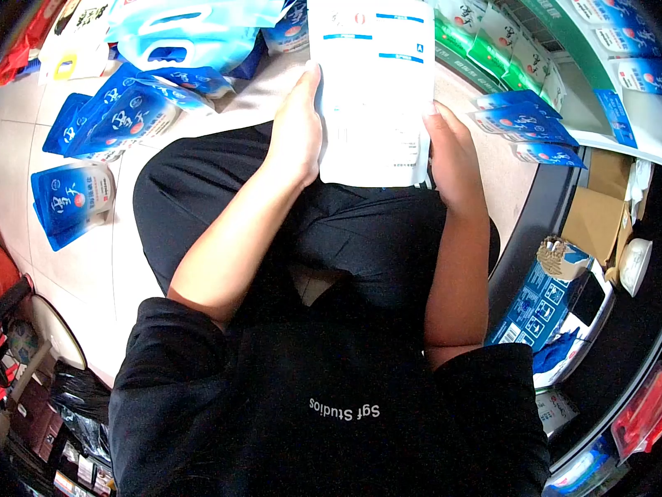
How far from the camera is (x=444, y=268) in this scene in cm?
27.5

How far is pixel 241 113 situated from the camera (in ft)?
1.32

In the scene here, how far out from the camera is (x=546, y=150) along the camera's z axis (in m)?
0.38

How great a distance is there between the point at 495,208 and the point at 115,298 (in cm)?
102.7

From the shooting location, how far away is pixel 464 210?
0.730 ft

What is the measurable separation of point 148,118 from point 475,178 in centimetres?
47.7

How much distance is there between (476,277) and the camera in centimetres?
24.9

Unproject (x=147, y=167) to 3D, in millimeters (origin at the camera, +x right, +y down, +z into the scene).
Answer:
(-223, -99, 238)

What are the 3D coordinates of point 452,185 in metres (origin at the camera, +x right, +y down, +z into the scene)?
(0.113, -0.059, 0.213)

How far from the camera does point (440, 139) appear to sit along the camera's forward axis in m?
0.20

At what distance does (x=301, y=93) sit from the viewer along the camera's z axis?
17.8 cm

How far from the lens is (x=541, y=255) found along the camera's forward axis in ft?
1.26

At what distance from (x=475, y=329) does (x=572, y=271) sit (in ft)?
0.85

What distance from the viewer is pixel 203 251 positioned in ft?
0.77

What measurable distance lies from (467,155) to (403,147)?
2.45 inches

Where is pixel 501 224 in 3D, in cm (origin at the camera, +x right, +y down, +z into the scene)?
(44.3, -6.5, 55.3)
